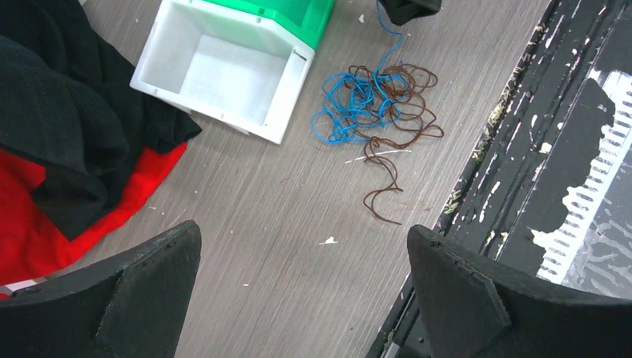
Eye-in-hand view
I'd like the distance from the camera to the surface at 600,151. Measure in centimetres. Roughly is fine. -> 38 centimetres
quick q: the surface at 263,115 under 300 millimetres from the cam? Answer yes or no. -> no
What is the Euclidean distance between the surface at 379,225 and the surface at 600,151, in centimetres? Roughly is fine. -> 25 centimetres
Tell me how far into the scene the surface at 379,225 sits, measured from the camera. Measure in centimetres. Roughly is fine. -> 41 centimetres
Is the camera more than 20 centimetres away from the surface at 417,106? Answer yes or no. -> yes
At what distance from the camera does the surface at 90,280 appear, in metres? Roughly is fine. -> 0.08 metres
